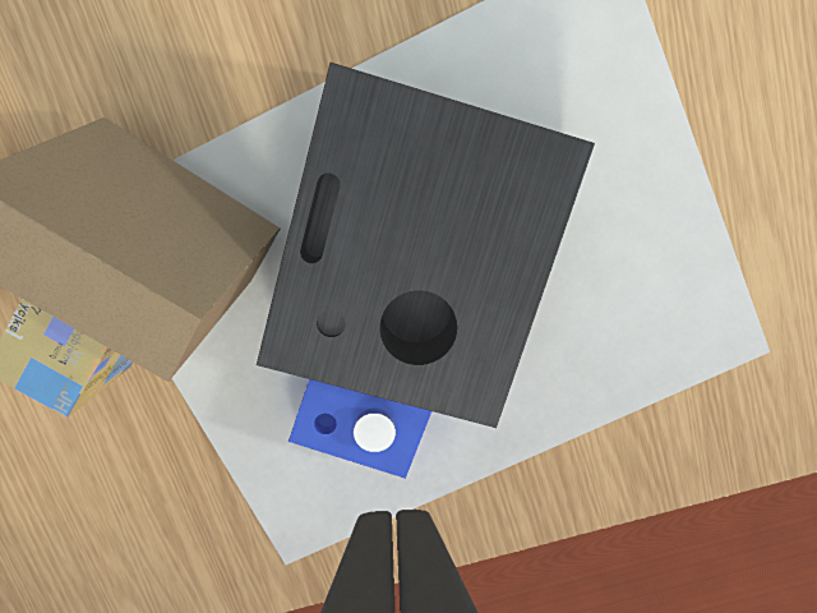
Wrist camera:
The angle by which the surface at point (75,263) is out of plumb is 71°.
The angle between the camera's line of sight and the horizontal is 76°.
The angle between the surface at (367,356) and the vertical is 90°.
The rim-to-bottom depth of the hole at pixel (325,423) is 1 cm.
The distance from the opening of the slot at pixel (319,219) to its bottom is 2 cm.
